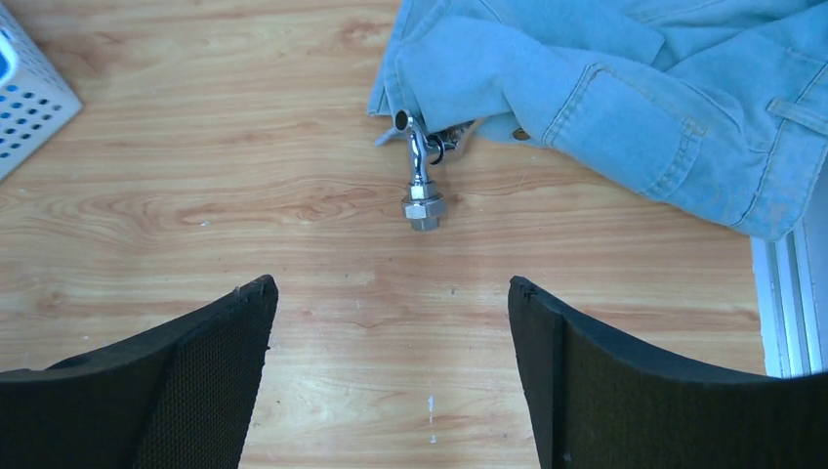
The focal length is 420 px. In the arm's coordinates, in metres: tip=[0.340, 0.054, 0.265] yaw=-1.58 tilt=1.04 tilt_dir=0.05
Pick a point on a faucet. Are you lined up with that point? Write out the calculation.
Faucet: at (424, 202)
Spot straight below the gripper: (432, 297)
Offset right in the picture ≈ -0.005 m
Offset up in the picture ≈ 0.082 m
Picture right, in the arm's axes = (cos(yaw), sin(yaw)) = (cos(-1.58), sin(-1.58)) = (-0.009, -1.000)
Picture up, in the arm's axes = (-sin(yaw), cos(yaw)) = (1.000, -0.009)
Move = offset right · picture right + offset up · picture up = -0.005 · (-0.009, -1.000) + 0.082 · (1.000, -0.009) = (0.082, 0.004) m
Target = tip + move = (0.340, 0.054) + (0.082, 0.004) = (0.422, 0.058) m
Length of the move = √(0.082² + 0.004²) = 0.082 m
Lined up (within 0.02 m)? 0.082 ≥ 0.02, so no
